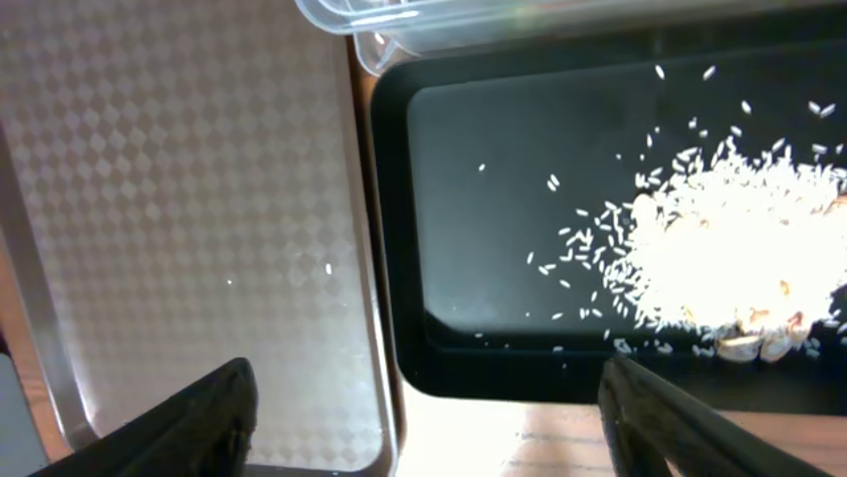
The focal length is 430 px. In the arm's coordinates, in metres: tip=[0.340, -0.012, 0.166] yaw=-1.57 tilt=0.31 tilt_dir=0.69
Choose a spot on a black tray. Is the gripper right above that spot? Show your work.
Black tray: at (534, 111)
Spot straight below the gripper: (478, 241)
Offset right in the image ~ 0.029 m
Offset up in the image ~ 0.075 m
Image right, in the arm's axes = (cos(yaw), sin(yaw)) = (cos(-1.57), sin(-1.57)) = (0.001, -1.000)
Image up, in the arm's axes = (-sin(yaw), cos(yaw)) = (1.000, 0.001)
Move = offset right * image right + offset up * image up = 0.029 * (0.001, -1.000) + 0.075 * (1.000, 0.001) = (0.075, -0.029) m
Goal = tip + move = (0.340, -0.012) + (0.075, -0.029) = (0.415, -0.041) m
Length of the move = sqrt(0.075**2 + (-0.029)**2) = 0.080 m
Lined up (within 0.02 m)? 0.080 >= 0.02, so no
